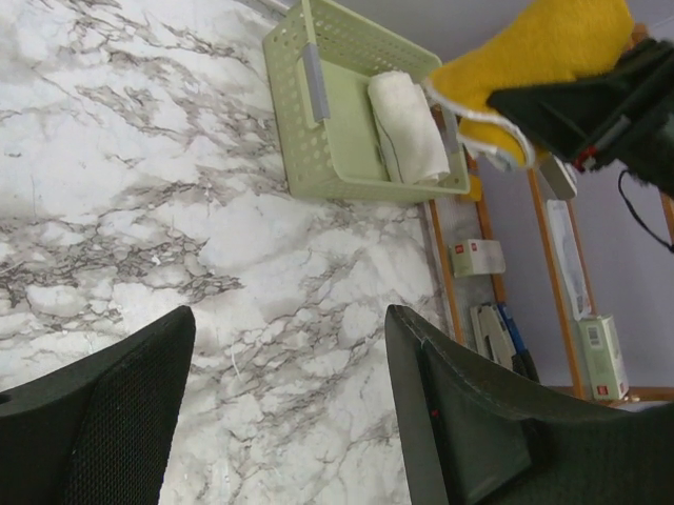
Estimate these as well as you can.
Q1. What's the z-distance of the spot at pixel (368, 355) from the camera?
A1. About 555 mm.

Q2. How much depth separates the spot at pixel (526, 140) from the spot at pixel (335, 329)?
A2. About 140 mm.

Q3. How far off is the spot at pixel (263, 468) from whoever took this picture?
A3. About 416 mm.

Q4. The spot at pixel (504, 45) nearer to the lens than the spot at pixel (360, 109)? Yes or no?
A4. Yes.

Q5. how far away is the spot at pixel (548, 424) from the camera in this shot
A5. About 51 mm.

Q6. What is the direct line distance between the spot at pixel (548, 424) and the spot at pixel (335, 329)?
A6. About 477 mm.

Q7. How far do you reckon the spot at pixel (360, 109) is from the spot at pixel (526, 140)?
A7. About 308 mm.

